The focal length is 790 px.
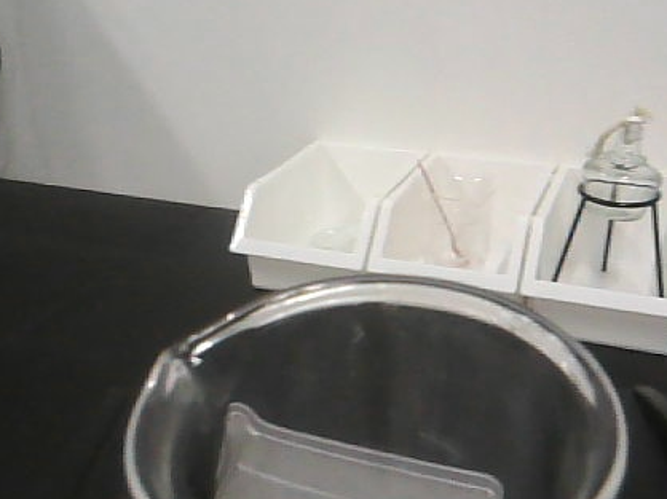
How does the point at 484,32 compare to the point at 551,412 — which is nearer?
the point at 551,412

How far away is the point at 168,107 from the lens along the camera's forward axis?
3.602ft

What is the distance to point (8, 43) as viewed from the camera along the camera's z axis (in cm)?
115.4

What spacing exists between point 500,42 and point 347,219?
297mm

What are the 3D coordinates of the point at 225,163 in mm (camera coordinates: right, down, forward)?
(-147, -119, 1099)

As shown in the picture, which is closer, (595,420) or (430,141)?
(595,420)

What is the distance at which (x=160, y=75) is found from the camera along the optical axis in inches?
42.66

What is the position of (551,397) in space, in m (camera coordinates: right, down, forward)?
(0.031, 0.021, 0.112)

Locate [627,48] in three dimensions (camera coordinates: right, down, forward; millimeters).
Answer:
(320, -219, 841)

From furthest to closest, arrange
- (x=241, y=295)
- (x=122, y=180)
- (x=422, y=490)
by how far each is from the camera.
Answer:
(x=122, y=180), (x=241, y=295), (x=422, y=490)

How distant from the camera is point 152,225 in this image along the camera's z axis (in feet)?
3.51

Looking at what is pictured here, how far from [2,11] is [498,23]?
699 millimetres

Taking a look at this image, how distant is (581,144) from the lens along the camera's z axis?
35.45 inches

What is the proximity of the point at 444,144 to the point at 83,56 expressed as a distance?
0.52 metres

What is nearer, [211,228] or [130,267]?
[130,267]

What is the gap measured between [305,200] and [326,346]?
2.778 feet

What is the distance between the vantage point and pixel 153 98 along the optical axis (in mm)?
1101

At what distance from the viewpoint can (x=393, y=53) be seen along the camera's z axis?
37.25 inches

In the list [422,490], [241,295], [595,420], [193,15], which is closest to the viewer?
[595,420]

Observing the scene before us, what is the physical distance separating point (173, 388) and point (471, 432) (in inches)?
1.79

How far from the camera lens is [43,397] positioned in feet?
2.37

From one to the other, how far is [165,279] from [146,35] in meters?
0.35

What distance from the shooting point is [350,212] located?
103.1cm
